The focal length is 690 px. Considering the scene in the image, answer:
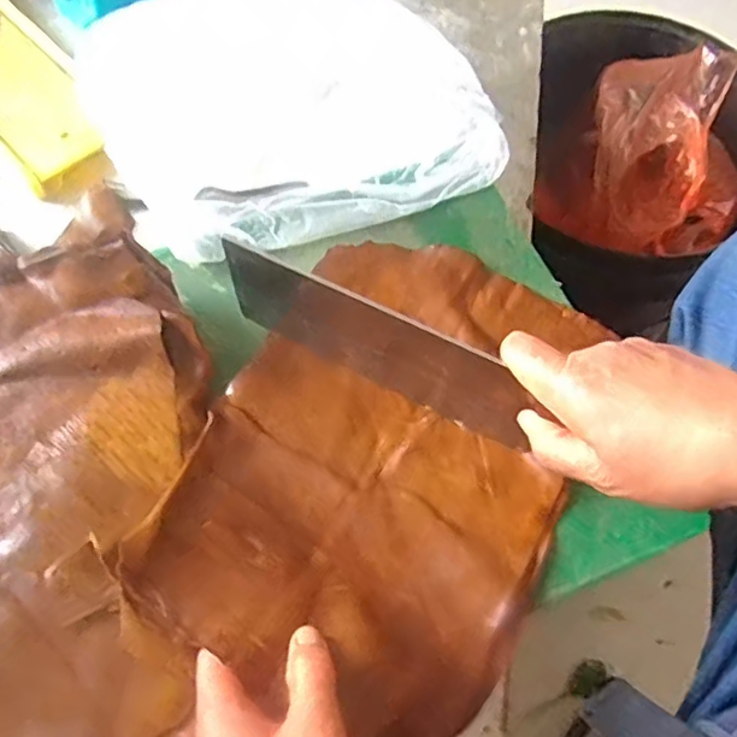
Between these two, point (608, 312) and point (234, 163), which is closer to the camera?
point (234, 163)

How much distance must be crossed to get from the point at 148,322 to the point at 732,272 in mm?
398

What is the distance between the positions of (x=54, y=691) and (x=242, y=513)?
132mm

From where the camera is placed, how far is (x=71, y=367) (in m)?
0.437

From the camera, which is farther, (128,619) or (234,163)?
(234,163)

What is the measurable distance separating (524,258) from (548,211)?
0.319 metres

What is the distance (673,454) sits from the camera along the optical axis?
30.1cm

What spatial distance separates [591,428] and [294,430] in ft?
0.627

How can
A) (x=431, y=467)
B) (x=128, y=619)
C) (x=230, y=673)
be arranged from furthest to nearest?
(x=431, y=467) → (x=128, y=619) → (x=230, y=673)

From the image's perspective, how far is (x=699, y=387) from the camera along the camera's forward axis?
31.4 cm

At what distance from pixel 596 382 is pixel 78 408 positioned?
307 mm

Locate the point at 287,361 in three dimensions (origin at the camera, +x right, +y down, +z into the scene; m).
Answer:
(-0.053, -0.004, 0.452)

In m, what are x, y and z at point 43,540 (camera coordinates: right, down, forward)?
(-0.188, 0.099, 0.396)

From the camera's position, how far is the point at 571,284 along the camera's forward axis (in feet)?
1.932

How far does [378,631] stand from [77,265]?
29.8 cm

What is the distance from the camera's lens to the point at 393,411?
0.442 m

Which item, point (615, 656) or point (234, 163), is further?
point (615, 656)

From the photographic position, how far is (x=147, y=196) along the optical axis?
0.502m

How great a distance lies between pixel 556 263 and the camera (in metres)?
0.585

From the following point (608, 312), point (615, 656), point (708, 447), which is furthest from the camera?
point (615, 656)

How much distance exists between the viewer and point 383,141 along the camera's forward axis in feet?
1.728

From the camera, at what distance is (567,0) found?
136.1 centimetres

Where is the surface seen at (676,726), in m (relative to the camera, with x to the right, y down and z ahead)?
(0.153, 0.178, 0.347)
